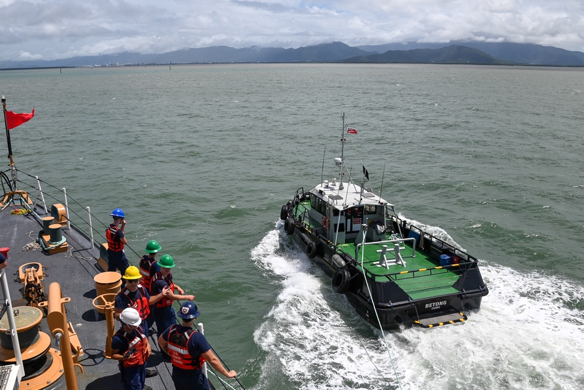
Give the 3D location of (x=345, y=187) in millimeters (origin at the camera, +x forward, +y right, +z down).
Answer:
(15578, 1814, -238)

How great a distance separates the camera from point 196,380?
17.9 feet

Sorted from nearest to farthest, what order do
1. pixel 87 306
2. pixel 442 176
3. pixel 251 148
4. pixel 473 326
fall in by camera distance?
pixel 87 306, pixel 473 326, pixel 442 176, pixel 251 148

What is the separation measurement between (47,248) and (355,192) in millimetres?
8983

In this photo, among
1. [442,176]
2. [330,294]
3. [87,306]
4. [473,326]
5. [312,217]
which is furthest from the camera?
[442,176]

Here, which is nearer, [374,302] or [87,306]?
[87,306]

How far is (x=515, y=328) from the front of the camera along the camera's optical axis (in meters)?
11.2

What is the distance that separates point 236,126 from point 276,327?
34.3m

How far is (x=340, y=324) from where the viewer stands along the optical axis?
11.8 m

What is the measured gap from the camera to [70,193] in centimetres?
2355

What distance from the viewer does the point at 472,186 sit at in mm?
24781

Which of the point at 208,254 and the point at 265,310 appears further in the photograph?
the point at 208,254

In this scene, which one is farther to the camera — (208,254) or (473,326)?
(208,254)

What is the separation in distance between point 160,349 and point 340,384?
4.24 m

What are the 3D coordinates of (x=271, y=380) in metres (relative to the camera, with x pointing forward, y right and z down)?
(9.93, -0.44, 4.01)

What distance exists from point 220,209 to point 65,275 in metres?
12.0

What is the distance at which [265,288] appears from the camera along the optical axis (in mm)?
14188

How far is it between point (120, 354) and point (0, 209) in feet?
37.3

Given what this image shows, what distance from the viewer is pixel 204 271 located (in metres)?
15.6

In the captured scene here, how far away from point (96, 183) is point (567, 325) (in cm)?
2289

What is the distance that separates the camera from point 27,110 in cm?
5572

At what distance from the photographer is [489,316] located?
463 inches

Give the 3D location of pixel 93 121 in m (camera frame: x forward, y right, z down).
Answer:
(46.34, -20.08, -7.37)
